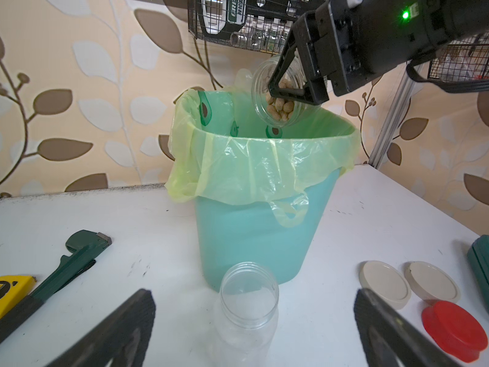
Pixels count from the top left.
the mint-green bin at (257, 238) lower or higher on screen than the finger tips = higher
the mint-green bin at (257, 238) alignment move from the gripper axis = 0.3 cm to the right; 9.0 cm down
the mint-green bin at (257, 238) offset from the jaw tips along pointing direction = 14.2 cm
